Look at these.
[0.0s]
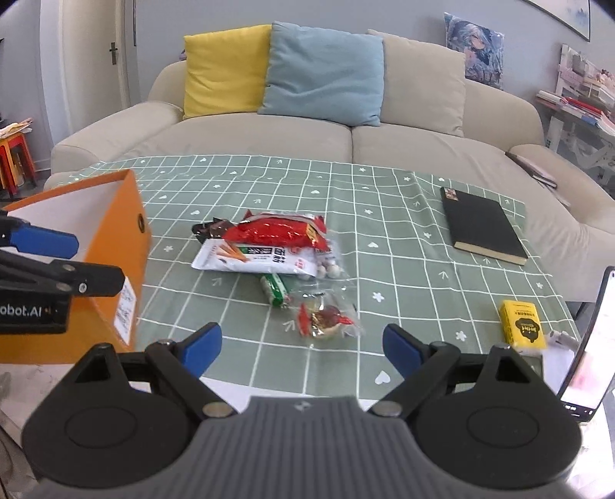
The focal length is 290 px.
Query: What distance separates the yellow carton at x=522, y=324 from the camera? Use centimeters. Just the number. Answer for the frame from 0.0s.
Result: 25.6
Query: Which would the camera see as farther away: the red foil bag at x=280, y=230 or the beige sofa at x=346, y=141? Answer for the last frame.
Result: beige sofa
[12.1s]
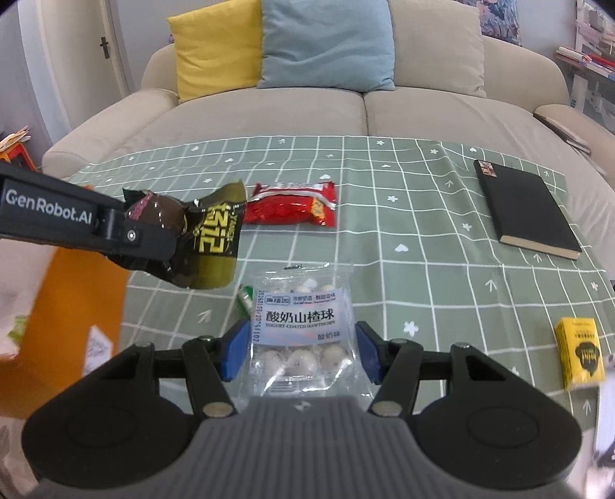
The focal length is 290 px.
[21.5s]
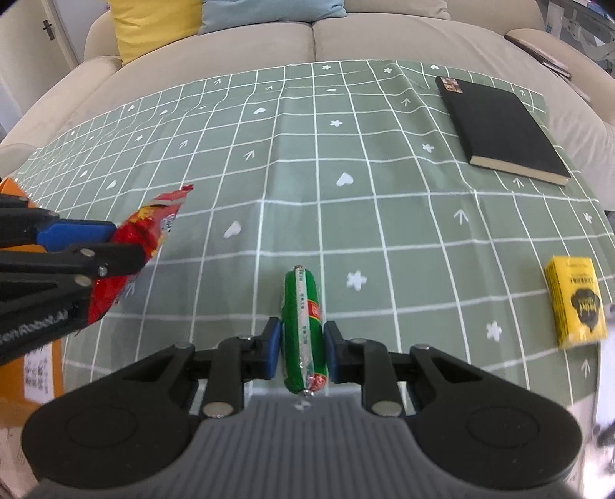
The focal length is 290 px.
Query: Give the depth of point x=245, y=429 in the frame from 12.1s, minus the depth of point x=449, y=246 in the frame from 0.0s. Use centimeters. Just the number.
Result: -34.5
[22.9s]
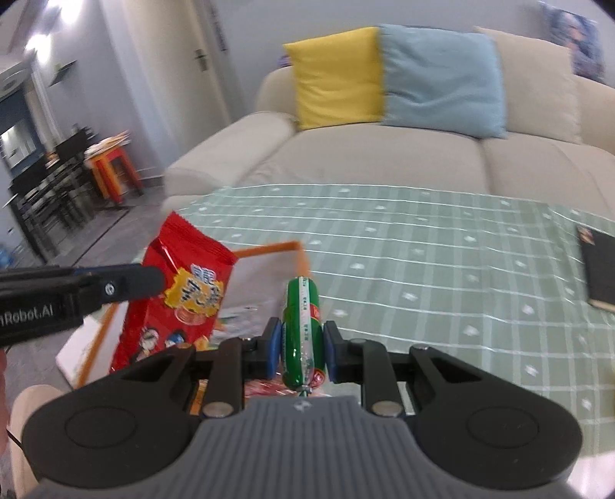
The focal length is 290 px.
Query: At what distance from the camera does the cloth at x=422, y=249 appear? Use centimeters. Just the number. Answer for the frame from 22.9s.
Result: 46.1
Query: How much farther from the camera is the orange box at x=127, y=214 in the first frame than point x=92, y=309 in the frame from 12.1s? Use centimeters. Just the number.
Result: 8.3
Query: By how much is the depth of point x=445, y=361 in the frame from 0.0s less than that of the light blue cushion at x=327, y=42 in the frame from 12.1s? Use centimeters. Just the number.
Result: 61.1
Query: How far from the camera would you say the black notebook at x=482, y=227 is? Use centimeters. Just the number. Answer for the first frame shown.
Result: 42.3
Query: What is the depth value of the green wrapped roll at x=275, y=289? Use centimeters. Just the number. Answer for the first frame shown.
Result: 29.6
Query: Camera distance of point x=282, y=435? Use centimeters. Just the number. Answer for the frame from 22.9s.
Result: 4.9
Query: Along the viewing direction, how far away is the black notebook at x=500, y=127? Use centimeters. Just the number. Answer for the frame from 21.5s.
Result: 25.8
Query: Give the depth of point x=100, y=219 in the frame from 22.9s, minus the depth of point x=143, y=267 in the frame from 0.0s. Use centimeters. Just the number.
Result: 183.6
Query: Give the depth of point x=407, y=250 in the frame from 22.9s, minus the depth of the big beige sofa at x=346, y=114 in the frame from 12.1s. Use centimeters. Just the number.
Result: -13.0
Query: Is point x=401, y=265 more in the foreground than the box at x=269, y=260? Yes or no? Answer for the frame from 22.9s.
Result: No.
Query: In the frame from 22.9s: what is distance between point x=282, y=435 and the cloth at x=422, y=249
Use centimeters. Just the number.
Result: 46.3
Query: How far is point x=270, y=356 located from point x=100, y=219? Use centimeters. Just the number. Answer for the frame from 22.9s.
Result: 281.6
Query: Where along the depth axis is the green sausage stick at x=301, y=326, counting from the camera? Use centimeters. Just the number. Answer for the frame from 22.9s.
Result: 13.3
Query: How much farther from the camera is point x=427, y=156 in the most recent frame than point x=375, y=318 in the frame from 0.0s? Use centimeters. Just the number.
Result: 39.6
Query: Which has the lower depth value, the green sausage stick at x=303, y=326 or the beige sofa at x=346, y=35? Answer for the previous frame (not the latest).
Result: green sausage stick
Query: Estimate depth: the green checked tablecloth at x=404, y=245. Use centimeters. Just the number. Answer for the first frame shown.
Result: 38.9
